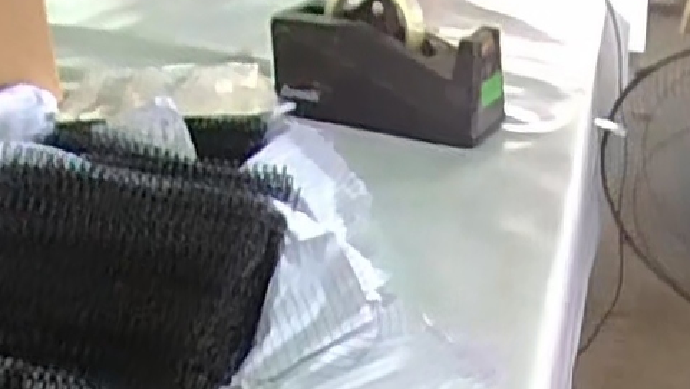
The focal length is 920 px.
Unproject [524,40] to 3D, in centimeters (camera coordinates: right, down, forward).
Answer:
(19.0, -16.3, 96.2)

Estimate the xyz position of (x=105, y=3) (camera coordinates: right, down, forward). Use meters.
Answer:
(-0.344, -0.275, 1.347)

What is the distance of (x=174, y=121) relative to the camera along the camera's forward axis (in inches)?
24.06

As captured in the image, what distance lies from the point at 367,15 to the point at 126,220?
0.361 meters

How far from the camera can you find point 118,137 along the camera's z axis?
595 millimetres

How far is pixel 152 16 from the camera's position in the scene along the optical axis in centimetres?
134.0

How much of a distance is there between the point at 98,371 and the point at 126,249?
68 mm

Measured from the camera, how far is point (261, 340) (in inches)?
19.45

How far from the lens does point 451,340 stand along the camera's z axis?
480mm

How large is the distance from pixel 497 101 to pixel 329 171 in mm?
223

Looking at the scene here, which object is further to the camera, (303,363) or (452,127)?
(452,127)

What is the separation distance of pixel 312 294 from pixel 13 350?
153 millimetres

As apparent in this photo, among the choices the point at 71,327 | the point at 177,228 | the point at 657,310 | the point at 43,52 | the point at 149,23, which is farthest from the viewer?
the point at 657,310

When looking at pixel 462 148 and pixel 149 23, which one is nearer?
pixel 462 148

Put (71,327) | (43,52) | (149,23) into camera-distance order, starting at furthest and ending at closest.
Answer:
1. (149,23)
2. (43,52)
3. (71,327)

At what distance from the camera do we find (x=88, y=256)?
0.484m

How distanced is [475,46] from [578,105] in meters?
0.122

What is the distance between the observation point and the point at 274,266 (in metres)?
0.527

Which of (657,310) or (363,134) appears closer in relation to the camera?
(363,134)

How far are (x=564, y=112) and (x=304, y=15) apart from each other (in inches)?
9.47

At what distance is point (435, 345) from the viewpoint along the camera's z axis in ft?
1.580

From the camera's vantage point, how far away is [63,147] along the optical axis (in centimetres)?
58.4

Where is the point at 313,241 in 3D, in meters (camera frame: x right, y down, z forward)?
(-0.018, 0.027, 0.528)
